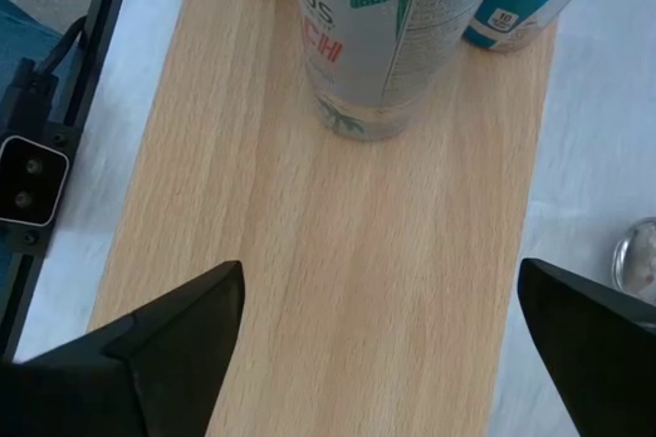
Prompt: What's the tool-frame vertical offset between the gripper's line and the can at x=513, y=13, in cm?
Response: 7.7 cm up

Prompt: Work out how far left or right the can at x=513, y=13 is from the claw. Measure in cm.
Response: 6.3 cm right

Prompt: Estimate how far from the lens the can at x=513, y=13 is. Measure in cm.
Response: about 17.7 cm

